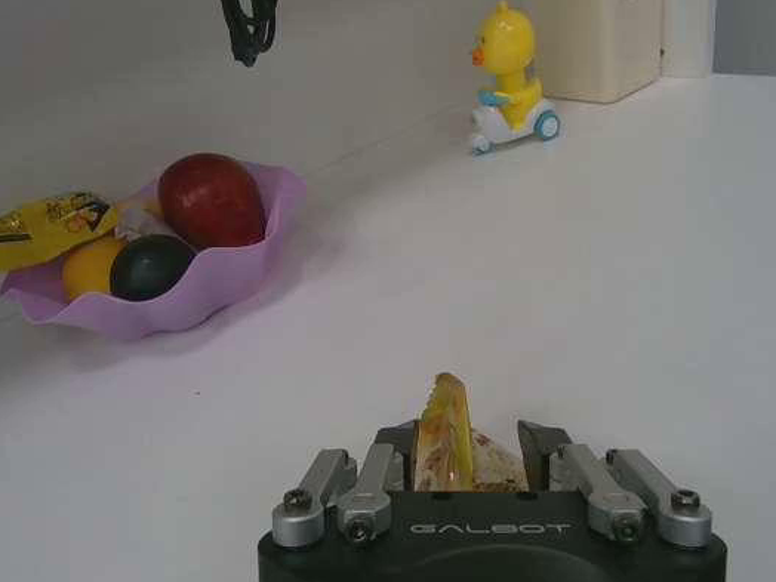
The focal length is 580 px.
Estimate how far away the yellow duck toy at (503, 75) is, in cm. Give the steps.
True size ≈ 10.9 cm
Endpoints: (491, 15), (516, 138)
Size in pixels = sqrt((516 - 491)^2 + (138 - 15)^2) = 126 px
Depth = focal length * true size / size in pixels = 580 * 10.9 / 126 = 50.2 cm
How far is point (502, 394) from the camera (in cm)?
29.2
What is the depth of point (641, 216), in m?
0.403
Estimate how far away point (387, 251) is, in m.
0.441
